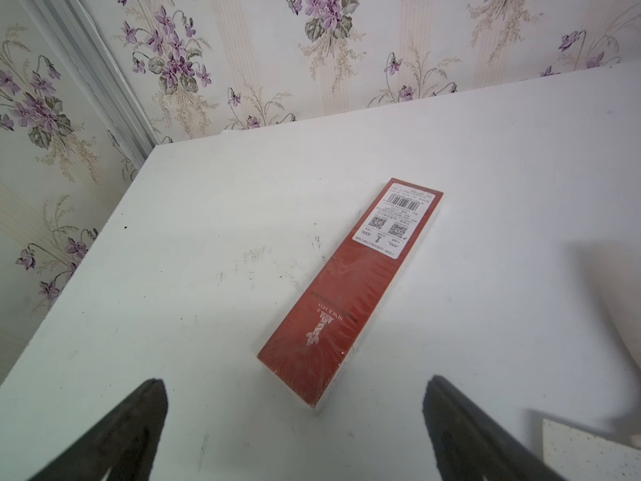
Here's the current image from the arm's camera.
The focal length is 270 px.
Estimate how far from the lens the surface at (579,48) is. 38.8 centimeters
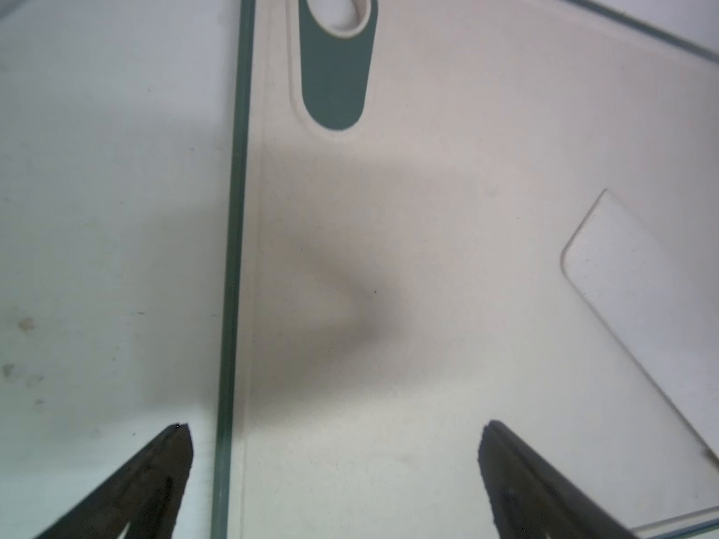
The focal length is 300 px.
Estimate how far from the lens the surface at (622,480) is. 18.7 centimeters
